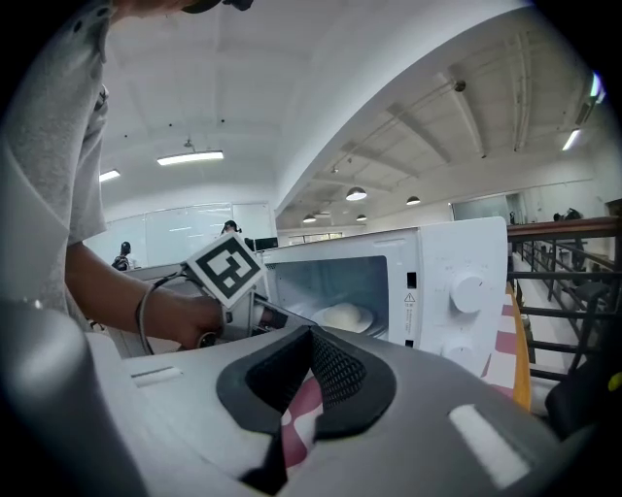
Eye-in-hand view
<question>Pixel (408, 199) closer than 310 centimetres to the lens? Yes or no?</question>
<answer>no</answer>
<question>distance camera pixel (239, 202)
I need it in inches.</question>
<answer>134.4 inches</answer>
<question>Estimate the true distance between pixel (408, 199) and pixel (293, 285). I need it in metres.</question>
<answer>5.578 metres</answer>
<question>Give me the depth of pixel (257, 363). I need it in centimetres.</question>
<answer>5.9 centimetres</answer>
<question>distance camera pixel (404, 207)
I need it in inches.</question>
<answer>184.1 inches</answer>
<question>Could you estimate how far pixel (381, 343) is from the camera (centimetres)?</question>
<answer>7.5 centimetres</answer>
